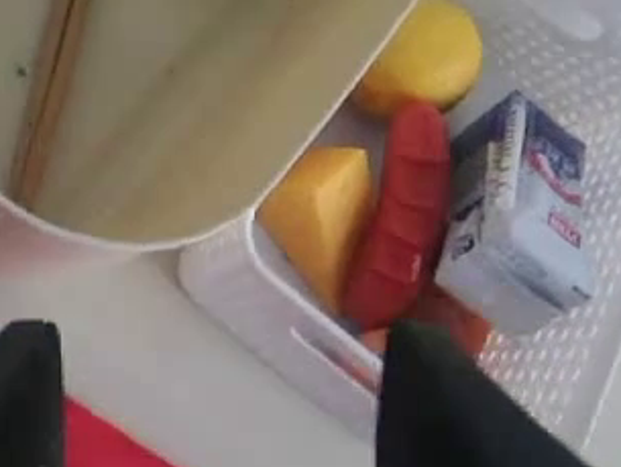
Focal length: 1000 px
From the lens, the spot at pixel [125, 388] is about 0.388 m away.
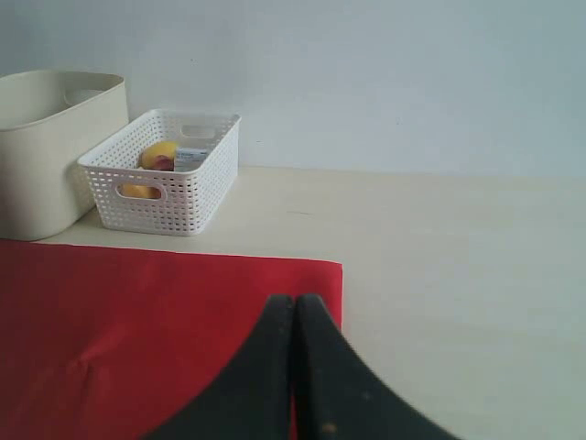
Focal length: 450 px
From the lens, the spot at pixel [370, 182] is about 0.678 m away.
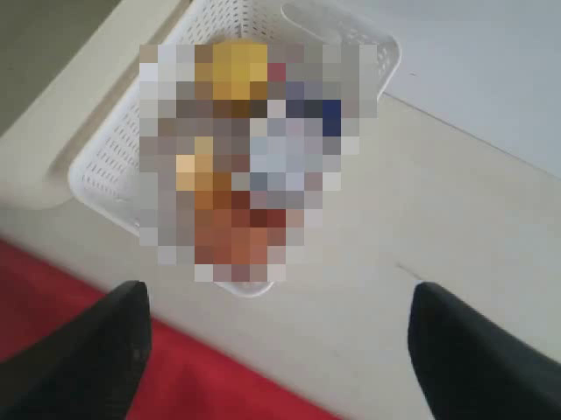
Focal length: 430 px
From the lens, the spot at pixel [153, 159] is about 0.361 m away.
